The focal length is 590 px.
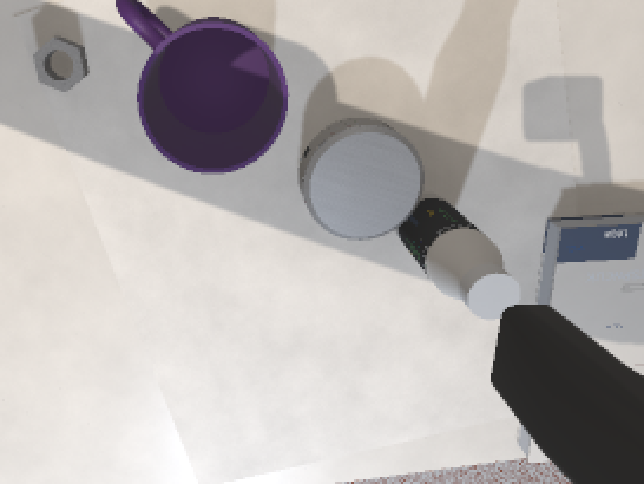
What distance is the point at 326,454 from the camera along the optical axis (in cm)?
55.4

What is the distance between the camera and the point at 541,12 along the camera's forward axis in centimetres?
43.0

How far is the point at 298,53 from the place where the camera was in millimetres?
410

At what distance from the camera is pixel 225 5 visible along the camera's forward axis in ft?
1.275

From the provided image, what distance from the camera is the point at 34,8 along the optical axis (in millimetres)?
366

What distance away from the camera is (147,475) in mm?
535

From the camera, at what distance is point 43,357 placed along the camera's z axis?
18.54 inches

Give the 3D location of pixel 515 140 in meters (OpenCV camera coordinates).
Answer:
(0.138, -0.076, 0.464)

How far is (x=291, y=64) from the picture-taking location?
412mm
